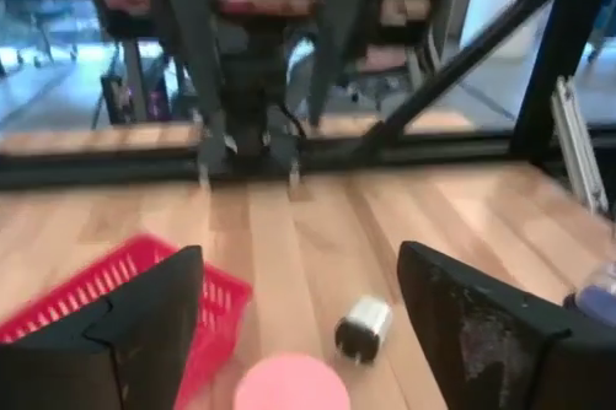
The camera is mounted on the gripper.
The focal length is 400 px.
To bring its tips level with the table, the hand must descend 0.17 metres.
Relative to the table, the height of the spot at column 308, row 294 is 0.00 metres.
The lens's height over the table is 0.24 metres.
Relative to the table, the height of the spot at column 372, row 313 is 0.03 metres.
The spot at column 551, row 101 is 0.08 metres above the table.
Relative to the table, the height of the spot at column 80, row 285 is 0.05 metres.
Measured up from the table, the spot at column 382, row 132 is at 0.05 metres.
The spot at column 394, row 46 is 0.19 metres above the table.
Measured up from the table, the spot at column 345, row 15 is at 0.22 metres.
